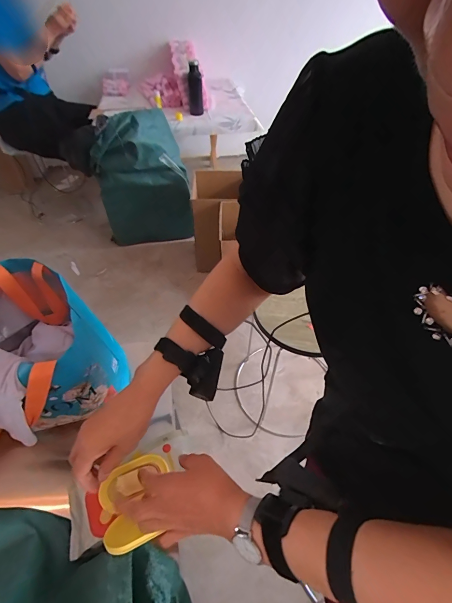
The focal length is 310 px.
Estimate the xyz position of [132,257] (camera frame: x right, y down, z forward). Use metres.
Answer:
(-0.530, -0.251, 1.761)

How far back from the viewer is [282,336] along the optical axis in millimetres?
758

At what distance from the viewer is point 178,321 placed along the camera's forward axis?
435 mm

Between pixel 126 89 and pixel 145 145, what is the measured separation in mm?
946

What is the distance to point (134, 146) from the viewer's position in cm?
138.2

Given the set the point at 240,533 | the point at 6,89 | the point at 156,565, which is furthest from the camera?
the point at 6,89

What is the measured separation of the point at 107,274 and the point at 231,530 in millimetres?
1528

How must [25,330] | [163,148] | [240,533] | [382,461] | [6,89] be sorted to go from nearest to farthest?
[240,533]
[382,461]
[25,330]
[163,148]
[6,89]

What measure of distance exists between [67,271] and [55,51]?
1.248 meters

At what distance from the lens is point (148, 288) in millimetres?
1571

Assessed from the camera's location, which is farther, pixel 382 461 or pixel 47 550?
pixel 47 550

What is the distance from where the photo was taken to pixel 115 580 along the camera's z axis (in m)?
0.353

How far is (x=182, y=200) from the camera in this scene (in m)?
1.785

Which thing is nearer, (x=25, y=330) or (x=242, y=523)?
(x=242, y=523)

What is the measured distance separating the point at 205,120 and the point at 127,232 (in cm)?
75.2

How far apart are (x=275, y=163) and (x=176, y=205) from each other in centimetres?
159.7

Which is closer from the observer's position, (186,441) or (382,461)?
(382,461)

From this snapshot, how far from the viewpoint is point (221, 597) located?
2.520 feet

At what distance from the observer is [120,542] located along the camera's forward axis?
37.7 centimetres

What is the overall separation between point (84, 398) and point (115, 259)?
138.1 centimetres

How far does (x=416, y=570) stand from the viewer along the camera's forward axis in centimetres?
20.9

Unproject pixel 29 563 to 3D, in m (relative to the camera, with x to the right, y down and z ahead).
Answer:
(-0.240, 0.320, 0.379)

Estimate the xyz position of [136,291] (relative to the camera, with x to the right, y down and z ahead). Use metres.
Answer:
(-0.450, -0.050, 1.560)
